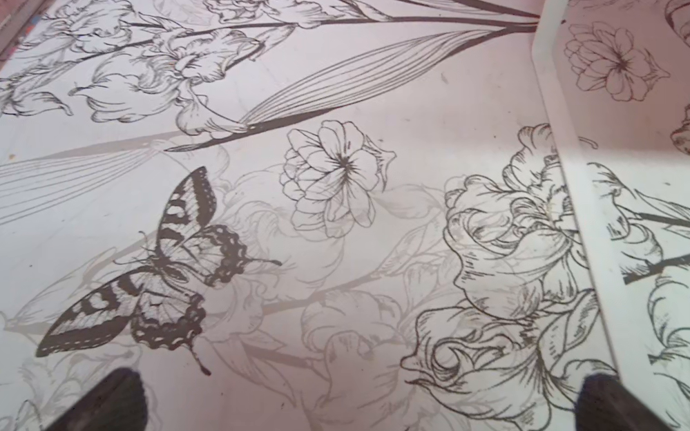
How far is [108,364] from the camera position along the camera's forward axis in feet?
0.608

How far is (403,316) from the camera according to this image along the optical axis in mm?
189

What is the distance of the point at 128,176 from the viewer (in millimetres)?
228

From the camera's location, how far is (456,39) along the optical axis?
0.891 ft

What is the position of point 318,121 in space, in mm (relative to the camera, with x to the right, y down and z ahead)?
(-14, -47, 242)

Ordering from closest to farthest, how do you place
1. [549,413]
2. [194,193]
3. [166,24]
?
1. [549,413]
2. [194,193]
3. [166,24]

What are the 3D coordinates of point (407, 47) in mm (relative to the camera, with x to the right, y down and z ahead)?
(38, -96, 270)

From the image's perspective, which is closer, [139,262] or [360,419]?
[360,419]

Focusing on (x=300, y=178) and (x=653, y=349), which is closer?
(x=653, y=349)

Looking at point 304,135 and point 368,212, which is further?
point 304,135

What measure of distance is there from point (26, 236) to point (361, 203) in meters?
0.147

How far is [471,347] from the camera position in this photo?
182 millimetres

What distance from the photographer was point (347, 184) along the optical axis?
0.221 metres

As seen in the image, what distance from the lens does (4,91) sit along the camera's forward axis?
0.259 m

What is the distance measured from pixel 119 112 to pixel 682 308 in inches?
10.84

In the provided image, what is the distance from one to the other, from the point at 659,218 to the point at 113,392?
21.7 cm

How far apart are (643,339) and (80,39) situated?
0.328 m

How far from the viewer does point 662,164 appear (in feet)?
0.721

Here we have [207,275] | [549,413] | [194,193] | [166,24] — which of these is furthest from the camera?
[166,24]

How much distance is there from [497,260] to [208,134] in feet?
0.498

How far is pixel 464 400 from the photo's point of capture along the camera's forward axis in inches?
6.83

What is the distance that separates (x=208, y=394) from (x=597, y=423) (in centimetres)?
13.1

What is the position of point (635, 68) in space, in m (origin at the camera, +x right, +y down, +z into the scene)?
(0.169, -0.080, 0.254)
